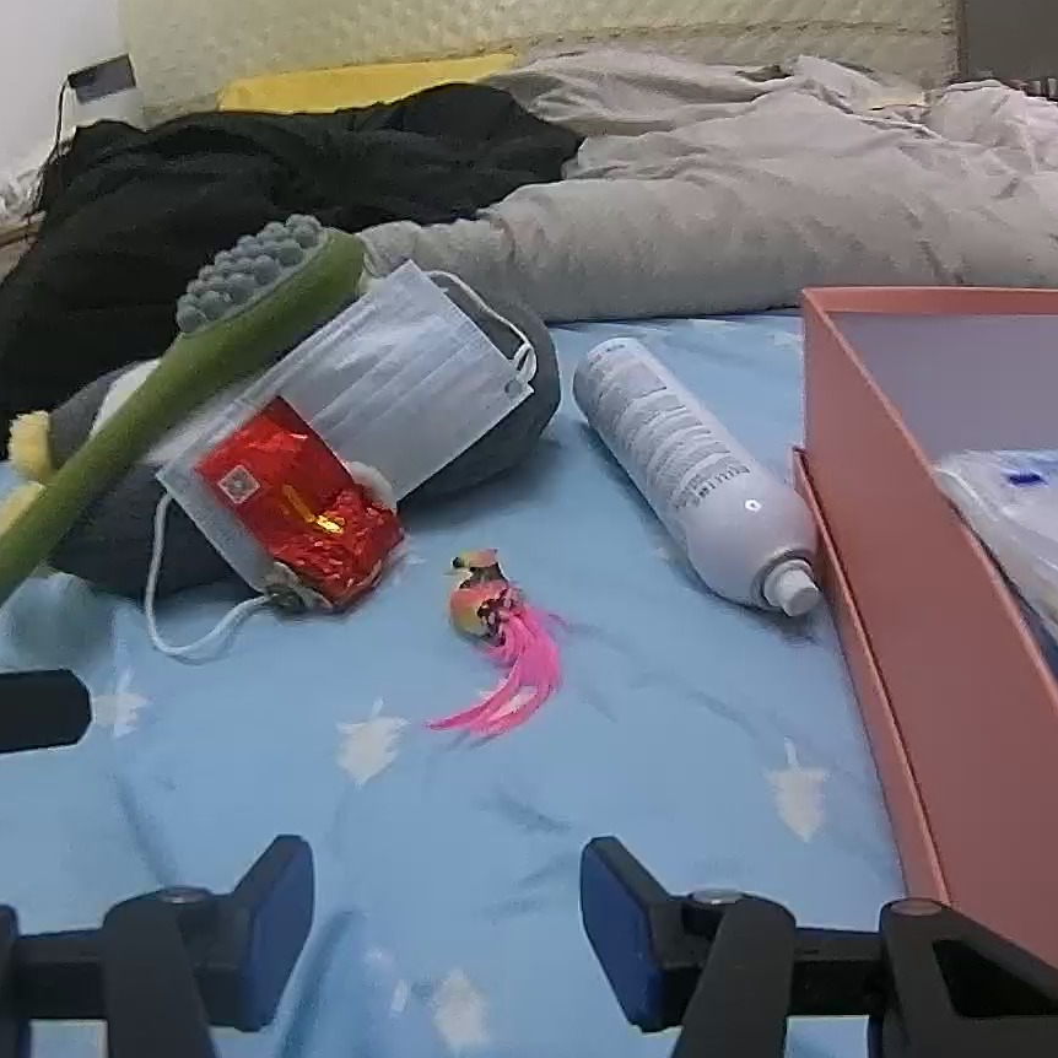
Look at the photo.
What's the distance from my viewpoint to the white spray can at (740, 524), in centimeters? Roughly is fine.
~38 cm

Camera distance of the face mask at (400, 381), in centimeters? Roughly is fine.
~45 cm

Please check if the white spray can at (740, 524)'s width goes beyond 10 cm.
no

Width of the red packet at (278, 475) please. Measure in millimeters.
~56 mm

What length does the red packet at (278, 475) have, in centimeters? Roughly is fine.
~10 cm

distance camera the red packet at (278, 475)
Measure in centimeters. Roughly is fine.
~44 cm

